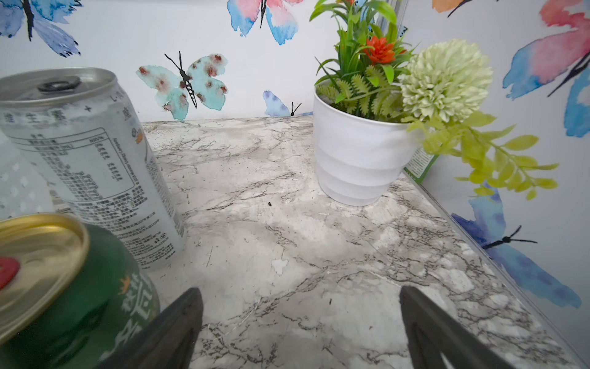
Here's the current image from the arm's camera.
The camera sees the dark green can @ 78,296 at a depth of 7.1 cm.
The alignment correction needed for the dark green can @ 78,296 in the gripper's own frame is 7.5 cm left and 2.4 cm up.
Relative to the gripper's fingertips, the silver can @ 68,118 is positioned 11.4 cm left, 6.9 cm up and 4.1 cm forward.
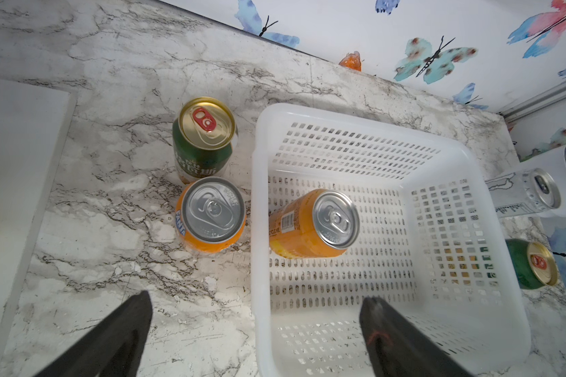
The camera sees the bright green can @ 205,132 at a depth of 21.3 cm.
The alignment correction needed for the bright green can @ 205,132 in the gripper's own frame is 4.6 cm left and 2.7 cm up.
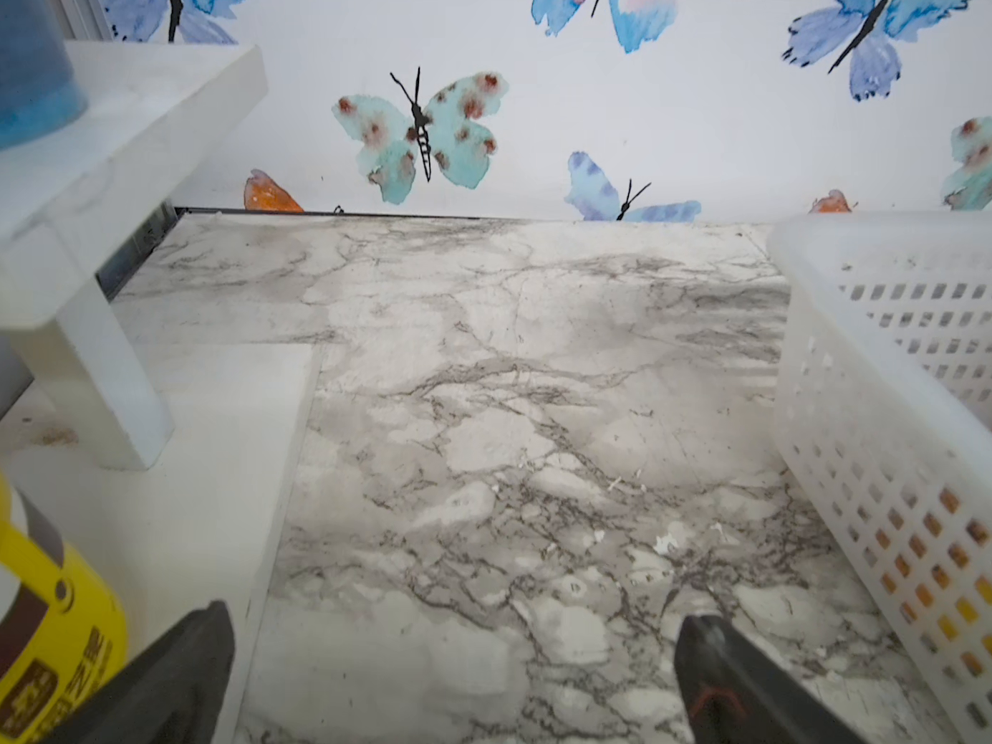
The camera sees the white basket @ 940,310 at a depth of 24.0 cm.
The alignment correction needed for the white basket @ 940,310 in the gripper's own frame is 24.3 cm right and 0.2 cm up.
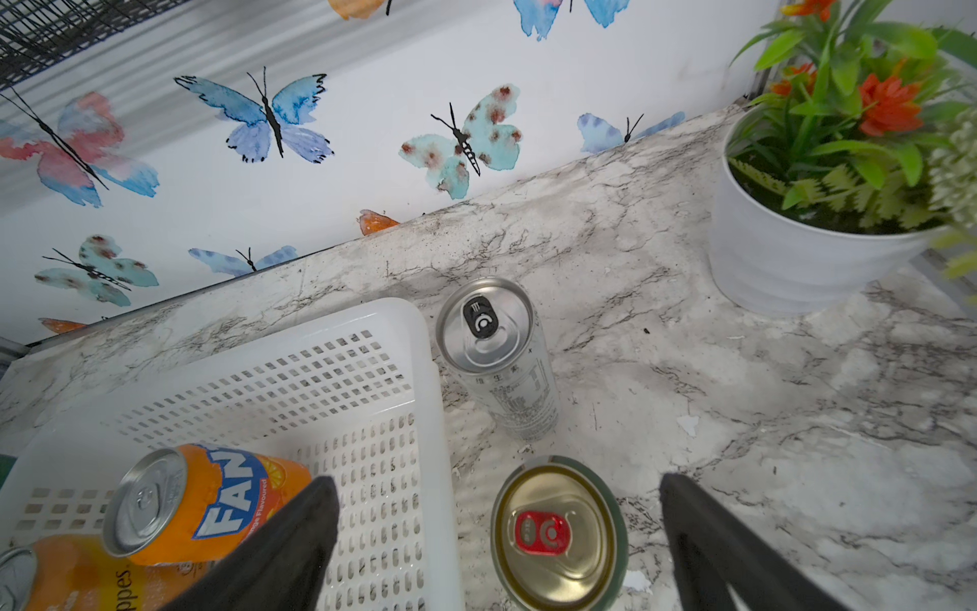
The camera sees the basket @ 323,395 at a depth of 30.3 cm.
